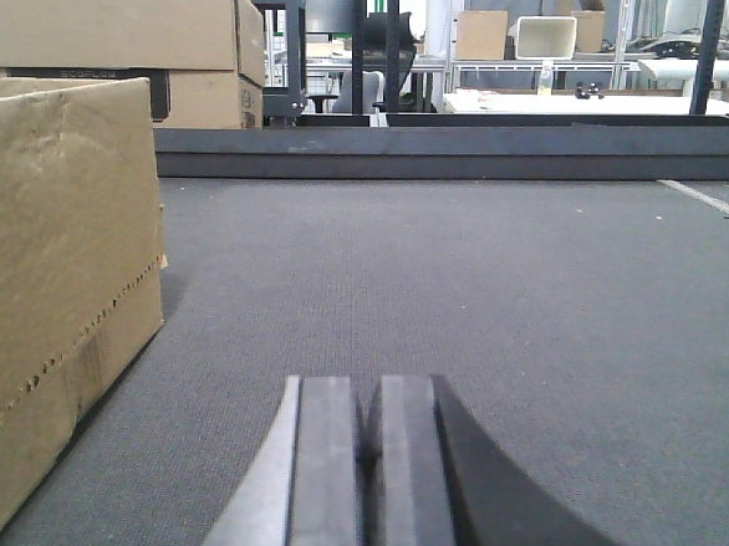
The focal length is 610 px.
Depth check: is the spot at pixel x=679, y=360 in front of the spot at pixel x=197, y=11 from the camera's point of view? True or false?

True

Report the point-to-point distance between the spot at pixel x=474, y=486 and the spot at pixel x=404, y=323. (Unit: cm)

Roughly 41.8 cm

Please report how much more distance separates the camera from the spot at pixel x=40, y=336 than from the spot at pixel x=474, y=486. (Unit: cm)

Roughly 22.3 cm

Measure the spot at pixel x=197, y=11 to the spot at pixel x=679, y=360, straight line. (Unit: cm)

Roughly 75.6 cm

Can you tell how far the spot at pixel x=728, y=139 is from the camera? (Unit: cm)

Roughly 92.7 cm

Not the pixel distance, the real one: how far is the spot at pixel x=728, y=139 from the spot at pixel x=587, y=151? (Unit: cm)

Roughly 21.1 cm

